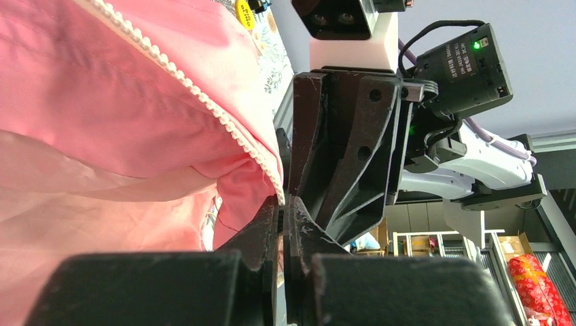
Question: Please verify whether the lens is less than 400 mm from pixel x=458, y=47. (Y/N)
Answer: Y.

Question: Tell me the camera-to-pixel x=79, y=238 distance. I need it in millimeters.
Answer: 200 mm.

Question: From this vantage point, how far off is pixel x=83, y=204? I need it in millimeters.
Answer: 205 mm.

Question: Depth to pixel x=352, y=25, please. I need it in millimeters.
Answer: 168 mm.

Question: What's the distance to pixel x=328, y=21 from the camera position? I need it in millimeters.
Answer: 172 mm.

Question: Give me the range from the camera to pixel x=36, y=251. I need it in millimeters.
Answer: 176 mm.

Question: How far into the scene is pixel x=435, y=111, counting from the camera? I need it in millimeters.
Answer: 240 mm.

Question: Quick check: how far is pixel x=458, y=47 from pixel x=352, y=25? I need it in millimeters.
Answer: 99 mm.

